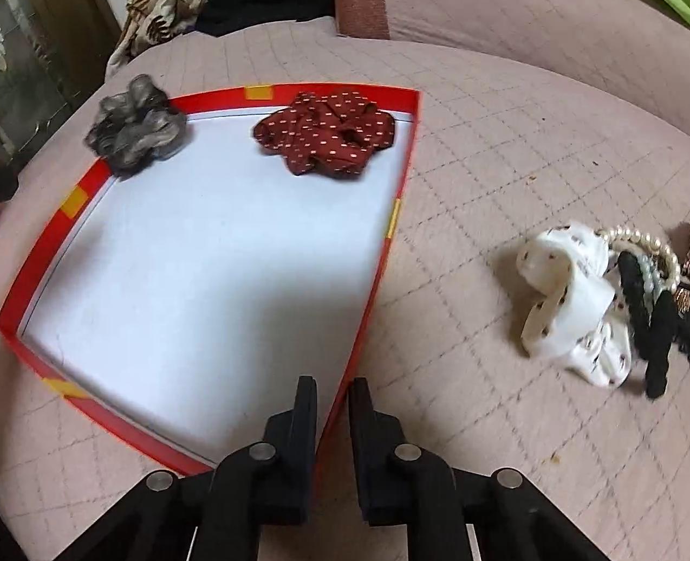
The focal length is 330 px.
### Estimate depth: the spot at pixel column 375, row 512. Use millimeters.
60 mm or so.

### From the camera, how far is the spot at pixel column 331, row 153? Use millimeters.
The camera is 180 mm from the spot at pixel column 331, row 153.

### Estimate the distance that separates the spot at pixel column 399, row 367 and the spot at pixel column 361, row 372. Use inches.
~0.7 in

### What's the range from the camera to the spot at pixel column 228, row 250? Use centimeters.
17.7 cm or so.

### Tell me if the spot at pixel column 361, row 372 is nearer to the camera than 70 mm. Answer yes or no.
no

